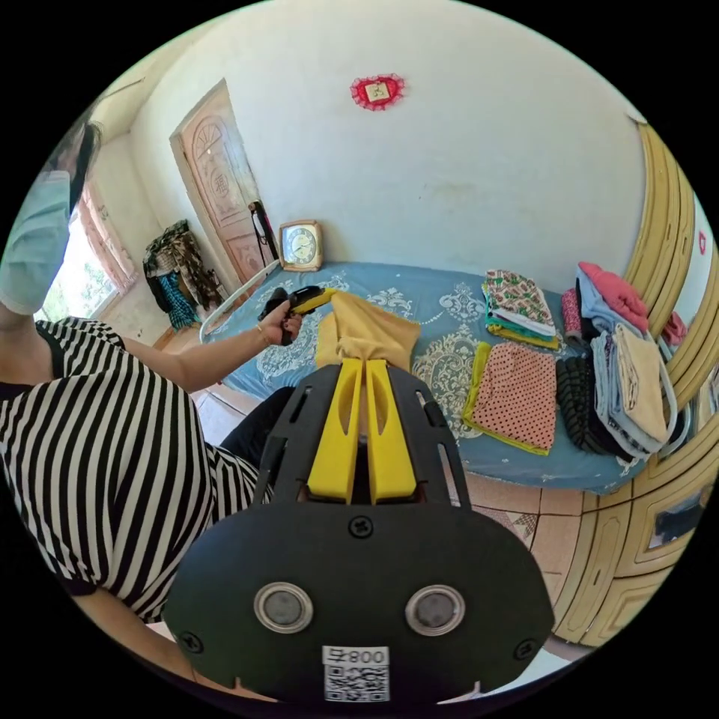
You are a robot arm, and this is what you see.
Input: Give me the range from the camera to point column 520, row 225. Answer in feet.
Output: 2.9
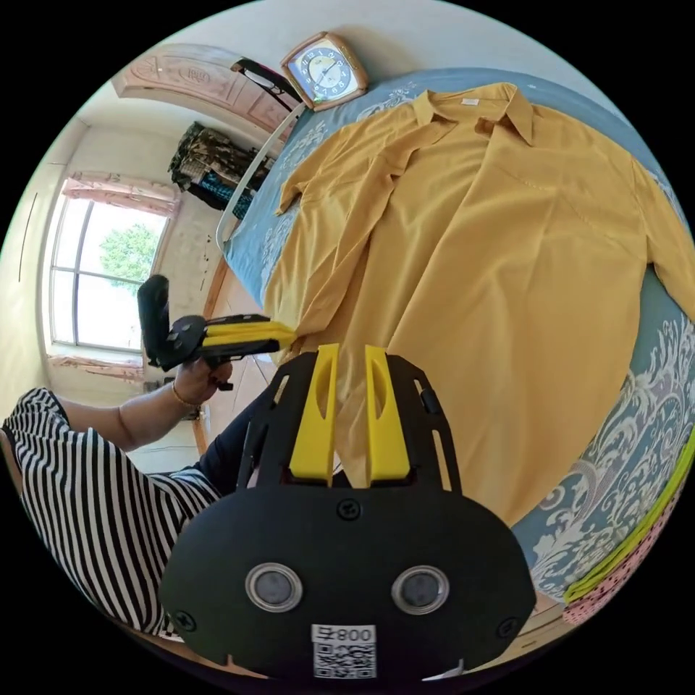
Input: Give me the range from the camera to point column 234, row 411. Answer in feet.
Output: 7.0
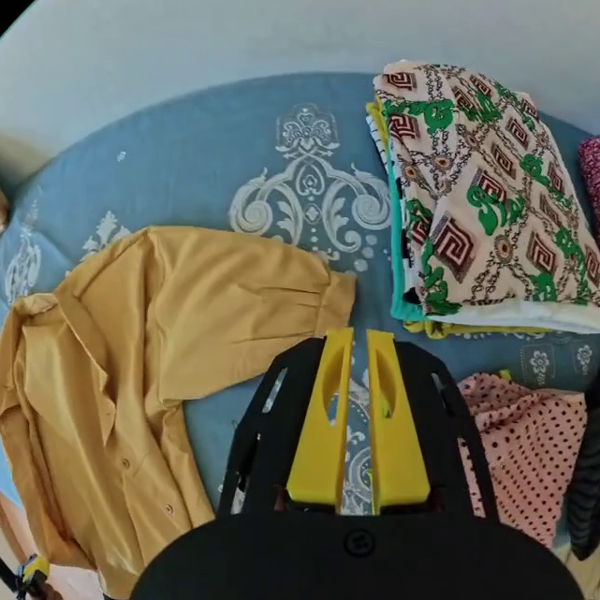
Input: Give me the range from the camera to point column 287, row 206. Answer in feet.
Output: 1.4
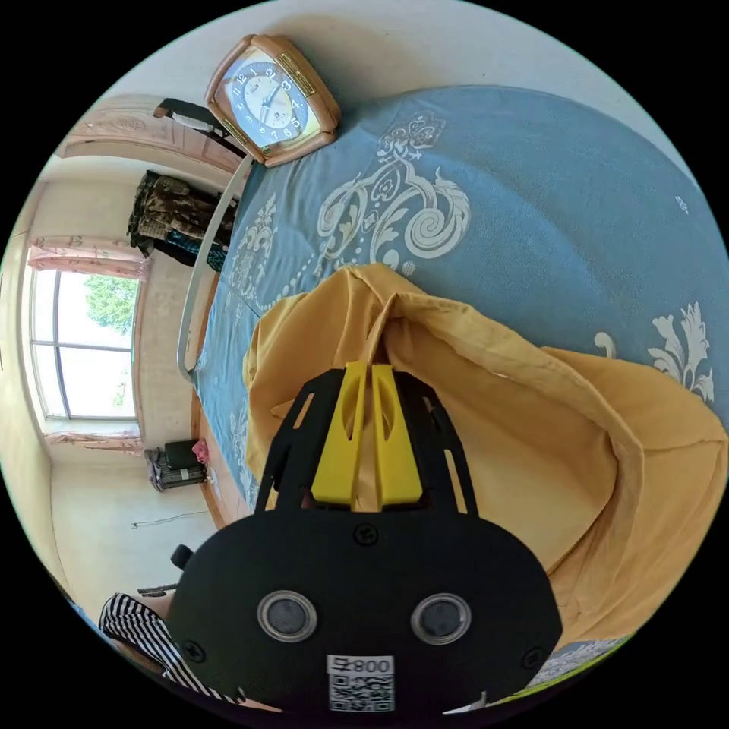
Input: Give me the range from the camera to point column 222, row 206. Answer in feet.
Output: 1.7
